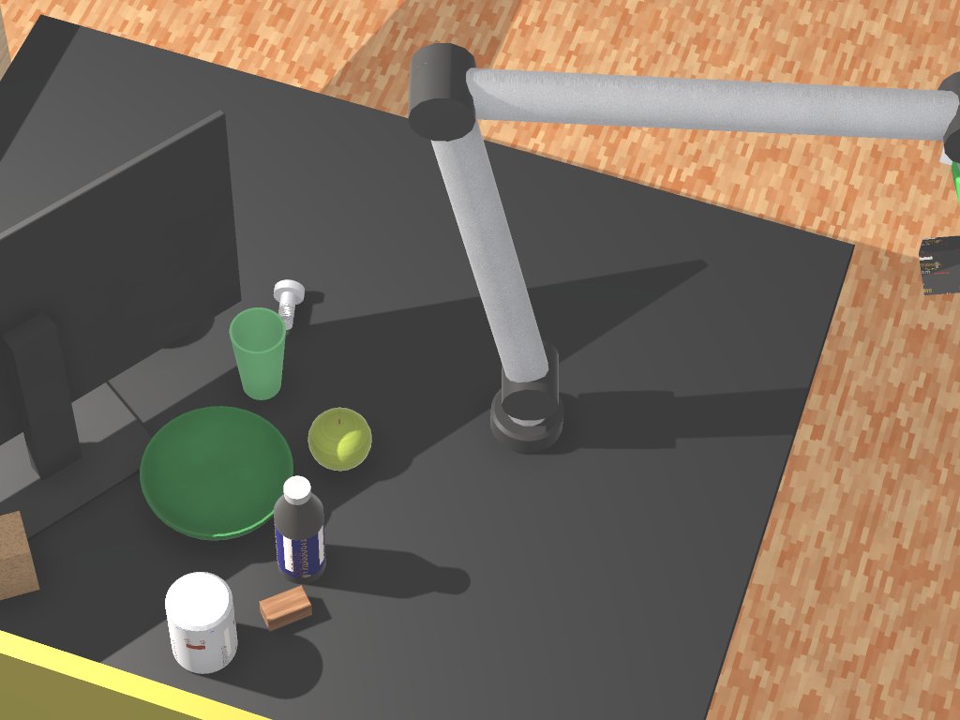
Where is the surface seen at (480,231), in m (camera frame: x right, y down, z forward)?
(0.001, -0.137, 2.538)

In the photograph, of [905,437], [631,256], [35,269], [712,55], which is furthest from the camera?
[712,55]

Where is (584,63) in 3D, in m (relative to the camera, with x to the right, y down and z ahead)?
(0.194, -0.552, 4.442)

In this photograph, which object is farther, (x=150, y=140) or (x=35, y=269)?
(x=150, y=140)

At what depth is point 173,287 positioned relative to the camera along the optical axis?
2.766 meters

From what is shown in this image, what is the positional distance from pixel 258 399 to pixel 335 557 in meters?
0.240

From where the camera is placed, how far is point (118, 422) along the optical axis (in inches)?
112.89

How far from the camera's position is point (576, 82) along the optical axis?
2383 mm

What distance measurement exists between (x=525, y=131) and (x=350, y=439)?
164.2 centimetres

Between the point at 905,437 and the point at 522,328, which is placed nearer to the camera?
the point at 522,328

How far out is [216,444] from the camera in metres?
2.851

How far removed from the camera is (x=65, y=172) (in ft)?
10.147

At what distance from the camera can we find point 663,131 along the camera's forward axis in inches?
171.43

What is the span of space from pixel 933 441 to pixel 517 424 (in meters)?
1.346

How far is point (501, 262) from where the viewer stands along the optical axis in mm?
2590

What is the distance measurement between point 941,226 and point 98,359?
1.962 m

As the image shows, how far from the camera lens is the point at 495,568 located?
278.2 cm
